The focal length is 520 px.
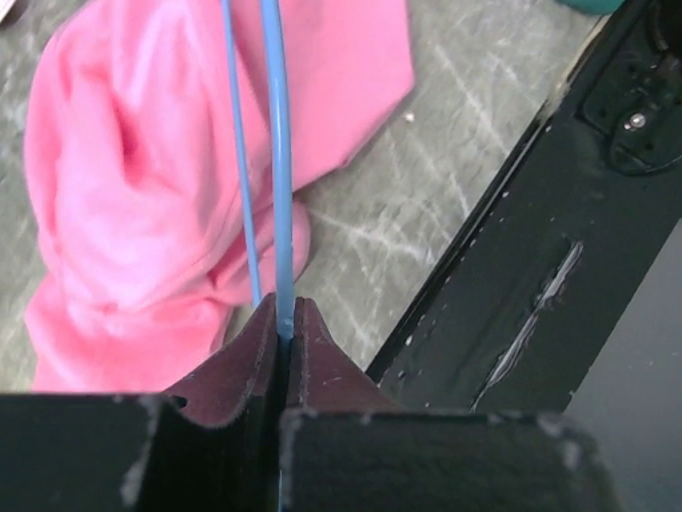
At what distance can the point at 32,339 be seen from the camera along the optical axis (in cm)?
30.0

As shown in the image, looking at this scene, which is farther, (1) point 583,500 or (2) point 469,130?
(2) point 469,130

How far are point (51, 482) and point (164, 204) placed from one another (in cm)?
22.4

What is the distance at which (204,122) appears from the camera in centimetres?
27.4

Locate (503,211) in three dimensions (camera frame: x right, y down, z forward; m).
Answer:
(0.112, -0.031, 0.366)

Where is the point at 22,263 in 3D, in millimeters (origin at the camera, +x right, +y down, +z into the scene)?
(-209, 5, 330)

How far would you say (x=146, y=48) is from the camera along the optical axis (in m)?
0.278

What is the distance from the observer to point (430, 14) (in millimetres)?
371

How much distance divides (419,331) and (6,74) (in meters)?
0.328

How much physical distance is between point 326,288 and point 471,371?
11.2 centimetres

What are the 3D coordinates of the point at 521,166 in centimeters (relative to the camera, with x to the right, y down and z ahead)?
(12.6, -6.3, 37.1)

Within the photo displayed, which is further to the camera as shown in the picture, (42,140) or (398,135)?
(398,135)

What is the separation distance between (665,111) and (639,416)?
214 mm

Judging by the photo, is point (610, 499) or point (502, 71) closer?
point (610, 499)

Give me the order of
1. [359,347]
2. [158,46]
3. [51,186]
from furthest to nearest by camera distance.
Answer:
[359,347], [51,186], [158,46]

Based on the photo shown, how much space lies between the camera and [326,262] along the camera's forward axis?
353mm

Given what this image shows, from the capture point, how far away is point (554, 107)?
377 millimetres

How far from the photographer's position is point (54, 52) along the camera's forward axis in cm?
30.0

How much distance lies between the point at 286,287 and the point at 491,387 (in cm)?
27.0

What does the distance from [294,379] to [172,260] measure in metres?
0.189

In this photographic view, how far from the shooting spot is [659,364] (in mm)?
372

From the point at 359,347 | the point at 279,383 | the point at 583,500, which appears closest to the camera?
the point at 583,500

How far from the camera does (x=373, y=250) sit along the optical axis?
0.357 meters
